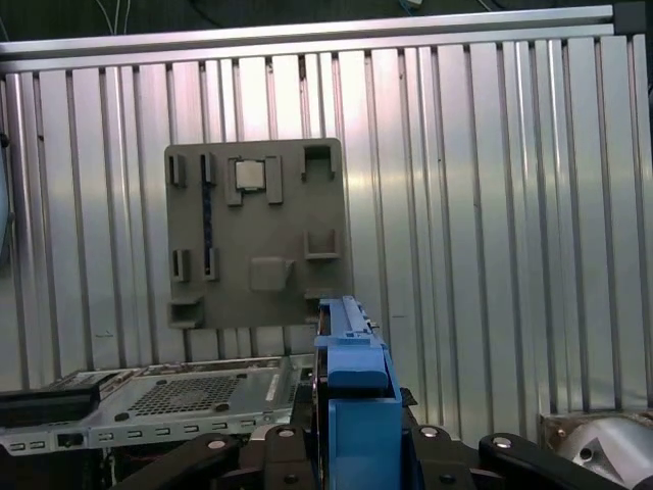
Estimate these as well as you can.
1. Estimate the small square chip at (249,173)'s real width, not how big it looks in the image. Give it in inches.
Approx. 1.3 in.
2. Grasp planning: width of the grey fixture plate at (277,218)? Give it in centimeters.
Approx. 21.2 cm.
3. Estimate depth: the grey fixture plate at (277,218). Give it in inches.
Approx. 18.8 in.
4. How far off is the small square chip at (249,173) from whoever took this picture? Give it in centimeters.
Approx. 46.8 cm.
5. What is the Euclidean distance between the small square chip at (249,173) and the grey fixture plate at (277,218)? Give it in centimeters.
Approx. 6.2 cm.
